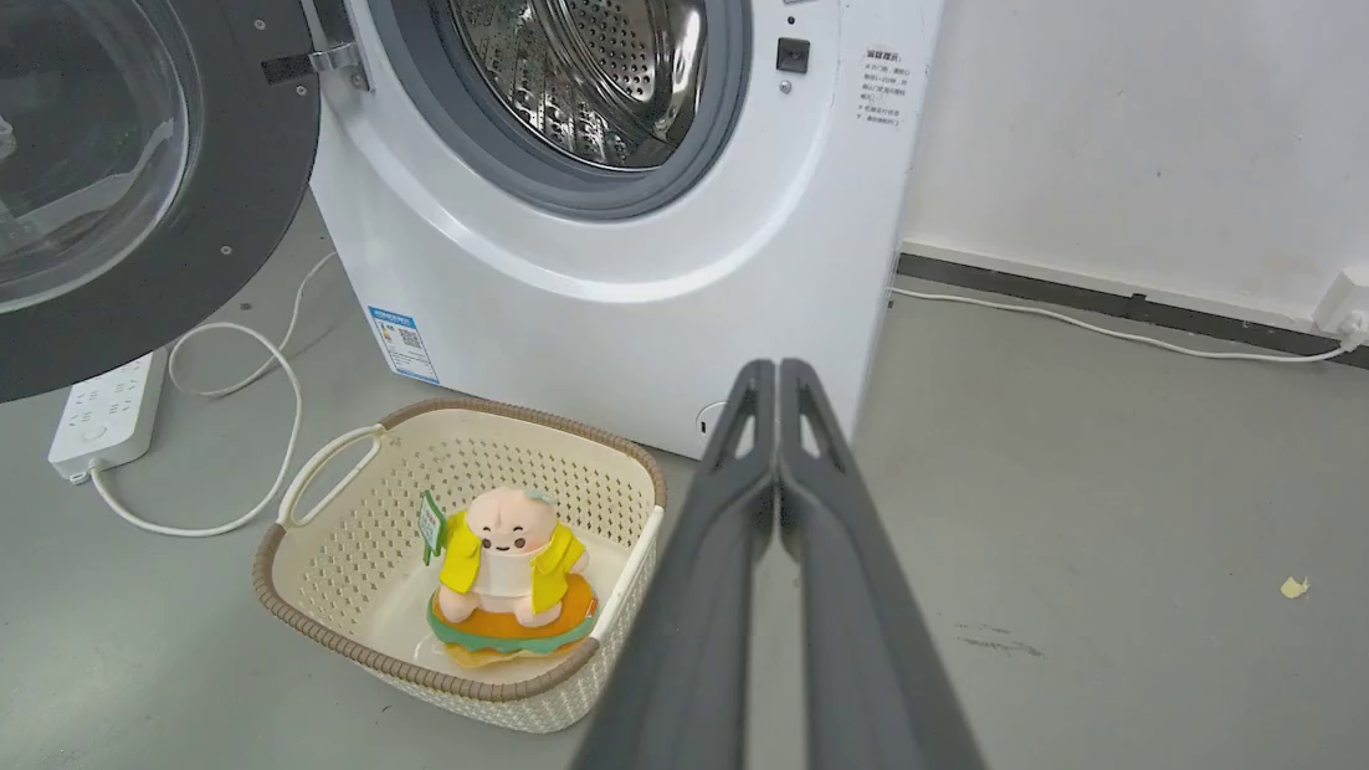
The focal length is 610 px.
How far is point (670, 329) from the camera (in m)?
0.593
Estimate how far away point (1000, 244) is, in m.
1.002
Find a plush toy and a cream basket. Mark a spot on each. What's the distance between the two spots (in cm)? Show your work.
Plush toy: at (513, 597), depth ≈ 50.6 cm
Cream basket: at (343, 579), depth ≈ 53.8 cm
Offset in the image plane ≈ 16.9 cm
Depth offset = 53.8 - 50.6 = 3.2 cm
Total distance = √(offset in the image plane² + depth offset²) = √(16.9² + 3.2²) = 17.2 cm
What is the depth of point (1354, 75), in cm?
73.0
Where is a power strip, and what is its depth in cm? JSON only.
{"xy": [111, 407], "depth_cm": 73.6}
